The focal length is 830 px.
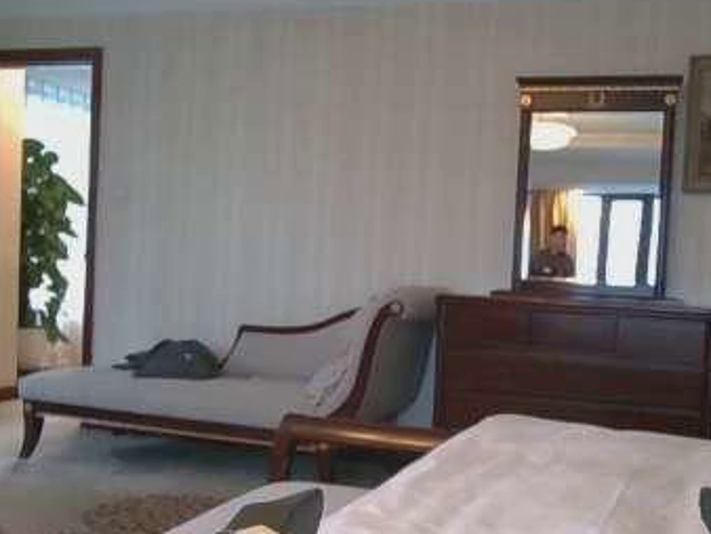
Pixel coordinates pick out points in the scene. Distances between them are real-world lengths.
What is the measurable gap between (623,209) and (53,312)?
3.766 m

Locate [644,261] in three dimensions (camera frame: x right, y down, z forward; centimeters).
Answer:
(125.3, -2.7, 347.8)

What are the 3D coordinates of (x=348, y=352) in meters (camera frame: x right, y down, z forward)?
(-0.025, 0.349, 3.417)

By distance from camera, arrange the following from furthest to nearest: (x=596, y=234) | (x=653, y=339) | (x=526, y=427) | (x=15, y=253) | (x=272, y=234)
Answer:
(x=15, y=253)
(x=272, y=234)
(x=596, y=234)
(x=653, y=339)
(x=526, y=427)

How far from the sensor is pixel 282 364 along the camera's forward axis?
4.015m

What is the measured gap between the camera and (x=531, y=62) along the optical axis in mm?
3712

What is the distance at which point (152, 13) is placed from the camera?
175.18 inches

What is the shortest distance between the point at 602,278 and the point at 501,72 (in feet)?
3.427

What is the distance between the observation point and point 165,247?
4399 millimetres

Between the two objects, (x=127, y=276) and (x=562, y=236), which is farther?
(x=127, y=276)

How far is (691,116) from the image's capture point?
3435mm

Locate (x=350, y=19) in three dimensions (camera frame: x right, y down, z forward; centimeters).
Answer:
(-1.5, -117.4, 404.4)

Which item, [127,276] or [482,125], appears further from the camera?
[127,276]

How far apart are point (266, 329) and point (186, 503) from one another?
3.611 feet

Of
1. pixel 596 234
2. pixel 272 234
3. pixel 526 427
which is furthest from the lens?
pixel 272 234

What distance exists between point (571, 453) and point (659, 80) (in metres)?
2.420

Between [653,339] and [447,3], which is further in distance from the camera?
[447,3]

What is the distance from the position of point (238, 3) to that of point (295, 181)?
3.075 feet

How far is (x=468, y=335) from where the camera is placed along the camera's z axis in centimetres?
335.2

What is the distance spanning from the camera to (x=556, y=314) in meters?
3.209

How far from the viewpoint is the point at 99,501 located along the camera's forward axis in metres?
3.216

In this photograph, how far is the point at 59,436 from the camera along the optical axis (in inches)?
168.48

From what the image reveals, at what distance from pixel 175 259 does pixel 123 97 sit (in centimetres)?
88.9
